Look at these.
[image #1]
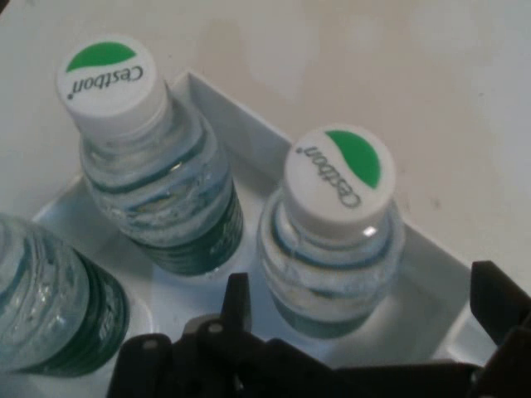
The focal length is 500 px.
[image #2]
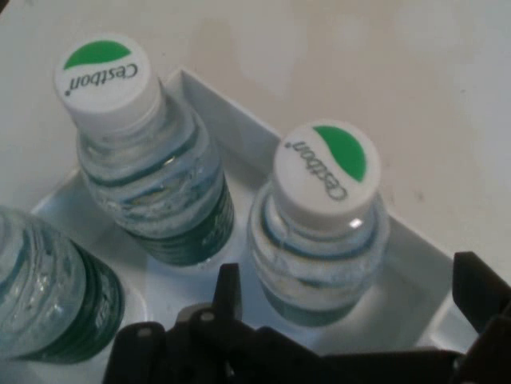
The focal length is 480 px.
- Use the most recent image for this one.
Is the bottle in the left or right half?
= left
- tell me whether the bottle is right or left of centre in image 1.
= left
